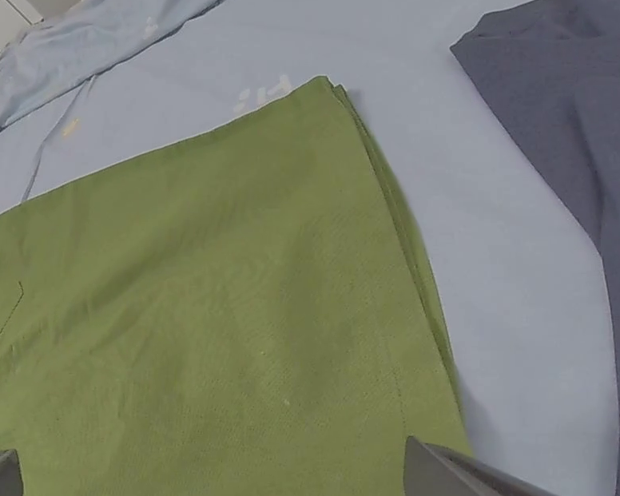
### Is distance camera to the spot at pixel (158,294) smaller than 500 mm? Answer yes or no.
Yes.

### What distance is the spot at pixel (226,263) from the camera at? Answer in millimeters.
Estimated at 222 mm.

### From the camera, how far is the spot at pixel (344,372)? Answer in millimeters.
It's 176 mm away.

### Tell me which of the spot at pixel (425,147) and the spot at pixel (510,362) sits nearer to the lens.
Looks like the spot at pixel (510,362).

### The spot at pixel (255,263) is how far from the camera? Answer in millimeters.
The camera is 217 mm from the spot at pixel (255,263).

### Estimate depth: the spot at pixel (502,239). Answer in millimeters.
The camera is 193 mm from the spot at pixel (502,239).

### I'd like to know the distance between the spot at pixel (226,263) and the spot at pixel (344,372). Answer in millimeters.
Somewhere around 88 mm.

